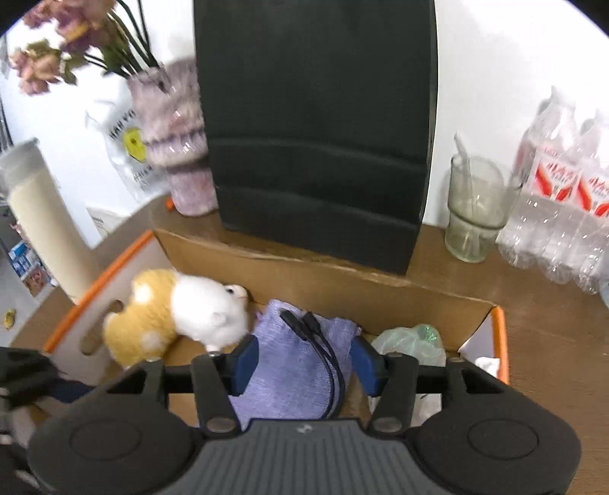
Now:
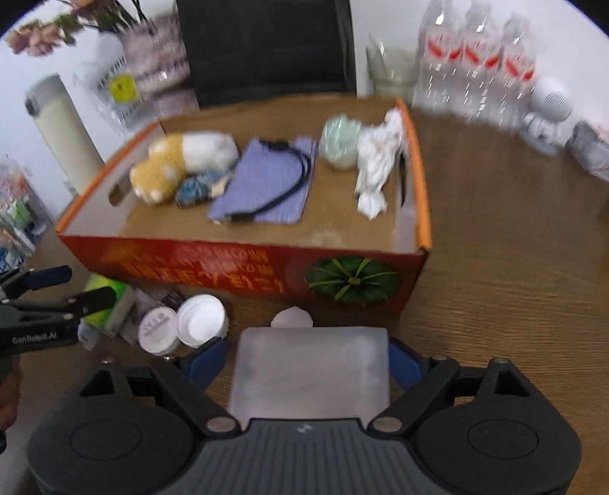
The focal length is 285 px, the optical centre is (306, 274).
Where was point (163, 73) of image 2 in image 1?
[175, 144]
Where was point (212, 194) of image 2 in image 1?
hidden
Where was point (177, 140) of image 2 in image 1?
[167, 286]
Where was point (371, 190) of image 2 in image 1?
hidden
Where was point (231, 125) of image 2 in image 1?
[247, 269]
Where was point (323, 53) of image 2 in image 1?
[396, 174]
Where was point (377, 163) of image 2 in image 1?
hidden
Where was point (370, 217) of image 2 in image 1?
hidden
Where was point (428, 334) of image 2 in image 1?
out of view
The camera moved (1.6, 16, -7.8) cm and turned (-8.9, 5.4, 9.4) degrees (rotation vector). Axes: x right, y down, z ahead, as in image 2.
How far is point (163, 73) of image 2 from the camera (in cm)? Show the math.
In image 1: (175, 144)
Lens distortion: too large to triangulate
Estimated depth ≈ 34.6 cm
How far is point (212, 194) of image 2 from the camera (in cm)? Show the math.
In image 1: hidden, so can't triangulate
Estimated depth ≈ 27.8 cm
